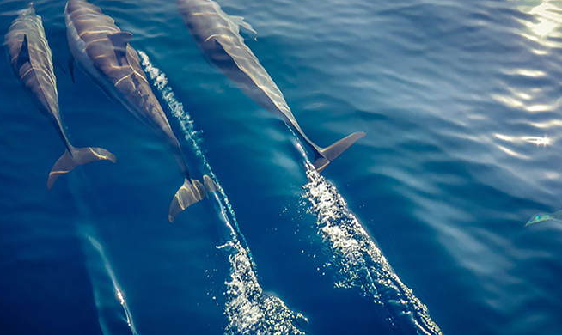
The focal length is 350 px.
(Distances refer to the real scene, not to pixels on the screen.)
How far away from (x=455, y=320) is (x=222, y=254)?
2655 millimetres

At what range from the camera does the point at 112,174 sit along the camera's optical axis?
486 cm

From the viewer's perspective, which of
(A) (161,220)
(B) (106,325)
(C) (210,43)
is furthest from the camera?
(C) (210,43)

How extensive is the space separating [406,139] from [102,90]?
4.99 m

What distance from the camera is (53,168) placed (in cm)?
475

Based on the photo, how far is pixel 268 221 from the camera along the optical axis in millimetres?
4504

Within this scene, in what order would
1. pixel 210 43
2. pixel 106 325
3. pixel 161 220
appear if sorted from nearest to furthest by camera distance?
1. pixel 106 325
2. pixel 161 220
3. pixel 210 43

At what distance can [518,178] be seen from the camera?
506cm

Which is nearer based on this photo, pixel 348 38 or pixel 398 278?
pixel 398 278

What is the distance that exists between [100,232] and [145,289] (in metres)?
1.01

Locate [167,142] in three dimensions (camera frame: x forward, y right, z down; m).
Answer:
(5.05, -1.66, -0.37)

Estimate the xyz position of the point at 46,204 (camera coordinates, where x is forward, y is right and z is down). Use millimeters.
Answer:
(4573, -3151, 491)

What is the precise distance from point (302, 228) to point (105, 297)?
2401 mm

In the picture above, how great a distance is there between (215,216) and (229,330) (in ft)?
4.69

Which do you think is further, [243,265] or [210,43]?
[210,43]

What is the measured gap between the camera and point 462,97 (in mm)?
6186

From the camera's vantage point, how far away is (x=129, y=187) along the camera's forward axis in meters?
4.76

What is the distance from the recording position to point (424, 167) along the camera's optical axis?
5.14 meters

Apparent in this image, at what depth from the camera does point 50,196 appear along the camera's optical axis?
464 cm

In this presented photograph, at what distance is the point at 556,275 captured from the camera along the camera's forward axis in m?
4.15

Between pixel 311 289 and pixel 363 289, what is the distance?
1.91ft

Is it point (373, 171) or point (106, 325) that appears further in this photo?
point (373, 171)

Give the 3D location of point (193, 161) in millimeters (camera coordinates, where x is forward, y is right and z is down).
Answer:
(5060, -1281, -83)
